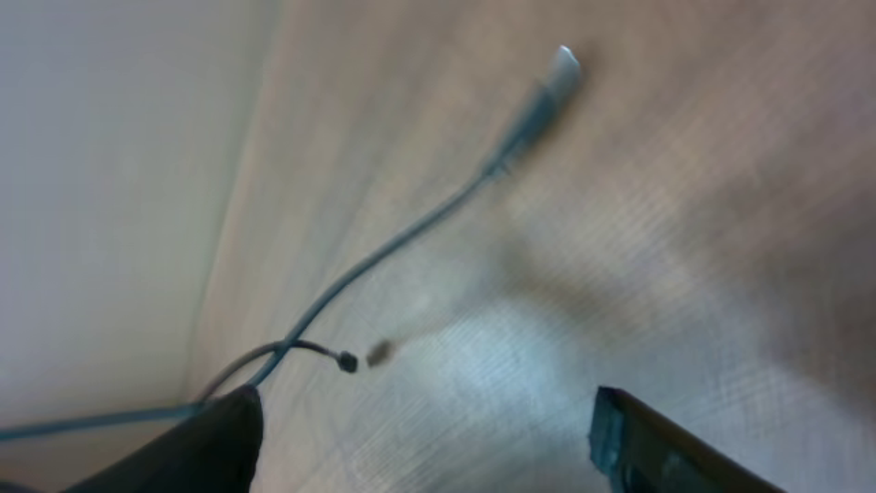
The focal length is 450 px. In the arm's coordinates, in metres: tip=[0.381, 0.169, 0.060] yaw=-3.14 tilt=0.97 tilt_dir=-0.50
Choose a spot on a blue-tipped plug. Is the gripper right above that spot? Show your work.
Blue-tipped plug: pixel (539, 114)
Where the gripper would land: (616, 353)
Offset right in the image ≈ -0.031 m
Offset up in the image ≈ 0.081 m
Image right, in the arm's axes = (cos(yaw), sin(yaw)) = (cos(-3.14), sin(-3.14)) = (-1.000, -0.002)
Image up, in the arm's axes = (-sin(yaw), cos(yaw)) = (0.002, -1.000)
Move = offset right × image right + offset up × image up = -0.031 × (-1.000, -0.002) + 0.081 × (0.002, -1.000) = (0.031, -0.081) m
Goal = tip + move = (0.381, 0.169) + (0.031, -0.081) = (0.412, 0.088) m
Length of the move = √(0.031² + (-0.081)²) = 0.087 m
Lined up (within 0.02 m)? 0.087 ≥ 0.02, so no
